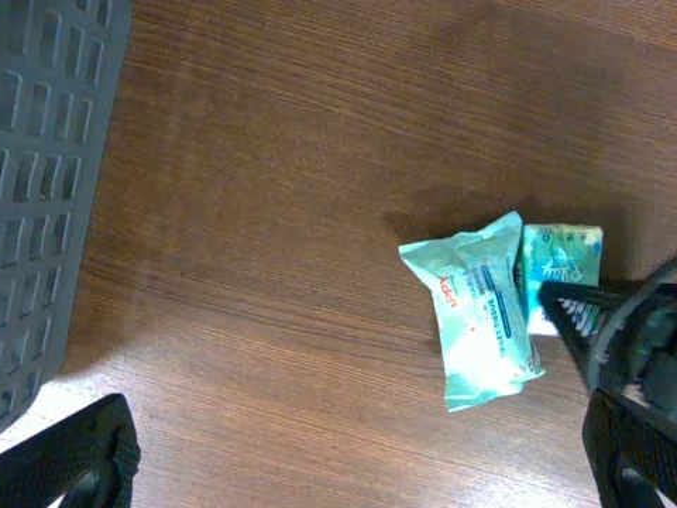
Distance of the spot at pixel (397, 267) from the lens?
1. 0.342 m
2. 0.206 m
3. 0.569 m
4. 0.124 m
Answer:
1
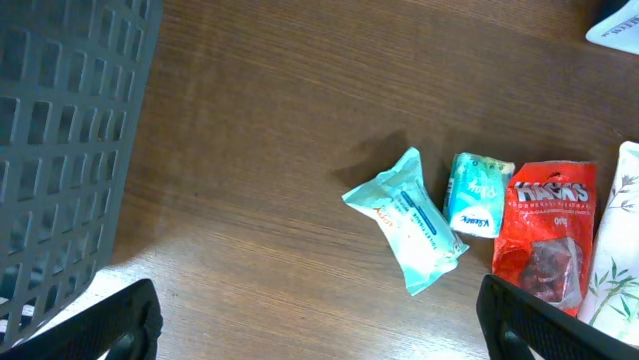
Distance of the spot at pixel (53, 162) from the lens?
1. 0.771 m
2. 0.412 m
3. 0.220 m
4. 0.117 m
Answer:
3
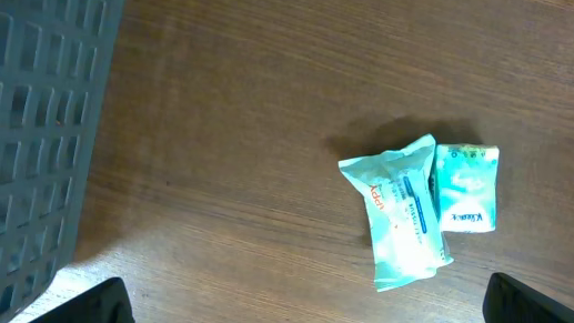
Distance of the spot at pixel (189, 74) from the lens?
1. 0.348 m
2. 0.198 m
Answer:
1
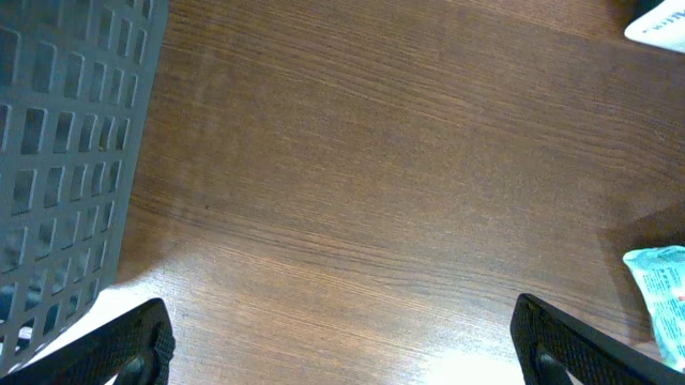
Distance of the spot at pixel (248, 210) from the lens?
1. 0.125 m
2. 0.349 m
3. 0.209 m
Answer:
2
